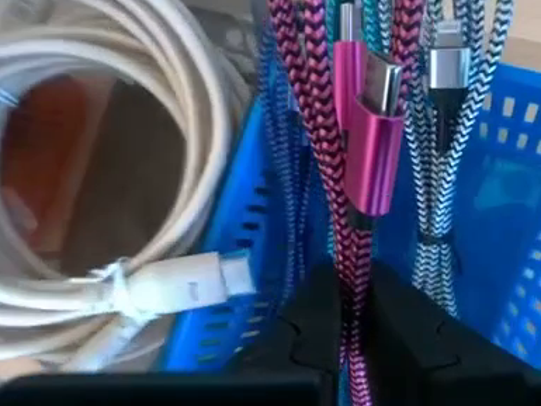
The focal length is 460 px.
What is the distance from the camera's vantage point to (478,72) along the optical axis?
0.109m

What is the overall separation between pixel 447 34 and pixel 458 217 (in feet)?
0.306

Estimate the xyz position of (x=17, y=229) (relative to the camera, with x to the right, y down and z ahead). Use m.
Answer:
(-0.115, 0.012, 0.219)

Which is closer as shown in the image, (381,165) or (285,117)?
(381,165)

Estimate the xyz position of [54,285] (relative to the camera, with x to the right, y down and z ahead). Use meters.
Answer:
(-0.071, 0.027, 0.156)

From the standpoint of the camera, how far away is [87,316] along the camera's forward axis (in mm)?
163

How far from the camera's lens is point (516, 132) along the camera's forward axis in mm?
154

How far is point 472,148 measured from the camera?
17.7 centimetres

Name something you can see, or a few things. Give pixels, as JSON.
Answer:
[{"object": "magenta braided USB cable", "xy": [360, 104]}]

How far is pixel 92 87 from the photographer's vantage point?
27.3 cm

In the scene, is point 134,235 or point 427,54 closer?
point 427,54

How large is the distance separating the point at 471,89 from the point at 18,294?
14.9 cm

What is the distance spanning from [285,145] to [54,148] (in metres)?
0.179

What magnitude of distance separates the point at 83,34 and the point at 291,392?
0.569 feet

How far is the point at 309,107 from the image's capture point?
0.284 feet

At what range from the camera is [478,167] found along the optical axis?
176 mm

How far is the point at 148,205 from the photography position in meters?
0.251

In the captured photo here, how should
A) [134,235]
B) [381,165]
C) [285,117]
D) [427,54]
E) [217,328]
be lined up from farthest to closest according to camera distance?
1. [134,235]
2. [217,328]
3. [285,117]
4. [427,54]
5. [381,165]
